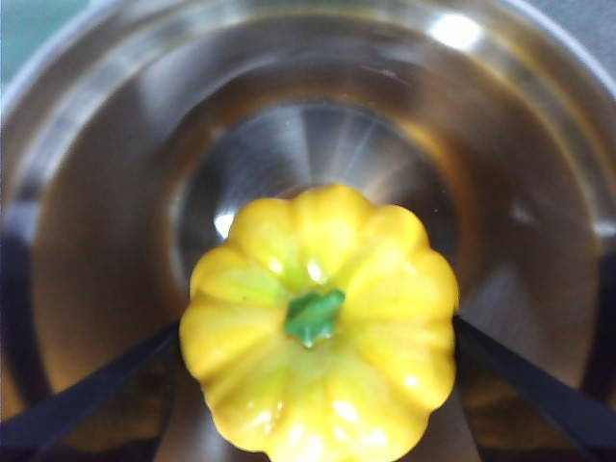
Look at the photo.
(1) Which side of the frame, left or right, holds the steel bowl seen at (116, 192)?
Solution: left
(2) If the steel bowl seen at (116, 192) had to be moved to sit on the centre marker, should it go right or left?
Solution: right
